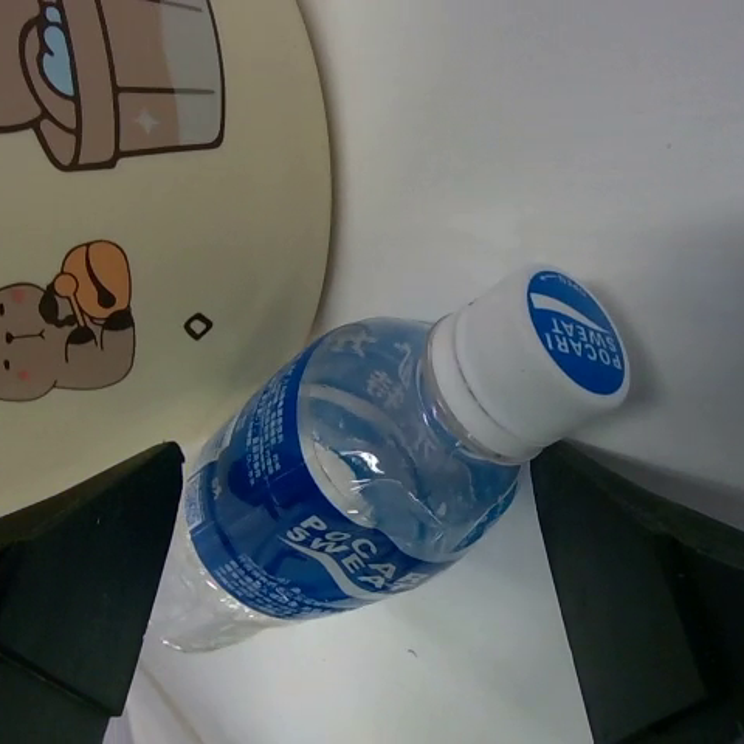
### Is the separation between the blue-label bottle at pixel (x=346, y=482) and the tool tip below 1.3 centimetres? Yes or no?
no

